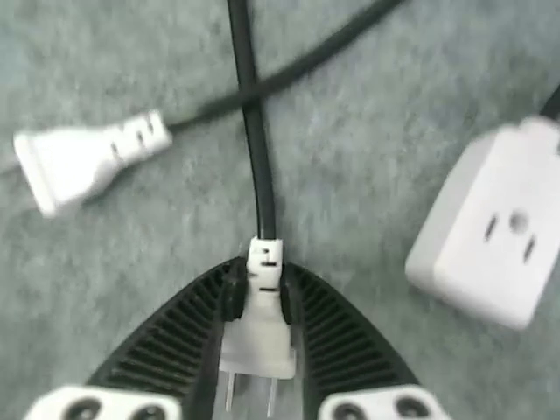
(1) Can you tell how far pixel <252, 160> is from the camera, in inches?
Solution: The camera is 4.4 inches from pixel <252, 160>.
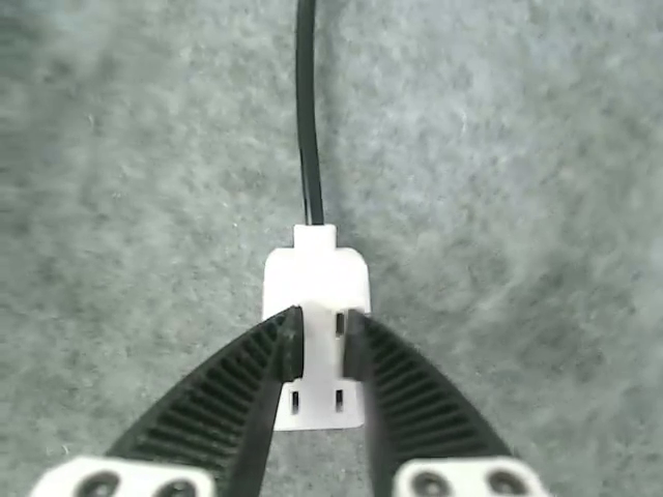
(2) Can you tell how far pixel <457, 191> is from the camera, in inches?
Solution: The camera is 5.8 inches from pixel <457, 191>.
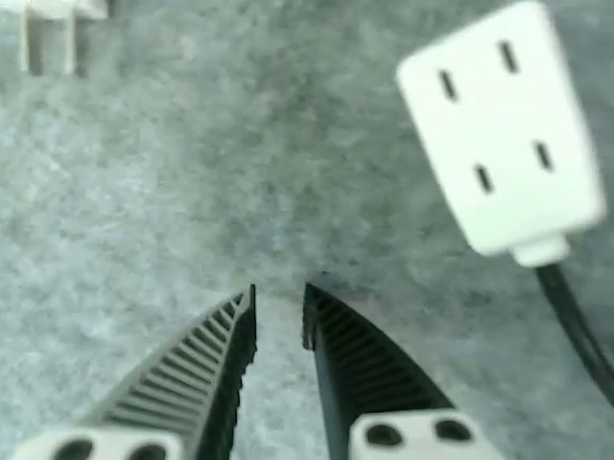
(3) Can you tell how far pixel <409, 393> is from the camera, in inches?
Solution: The camera is 3.4 inches from pixel <409, 393>.
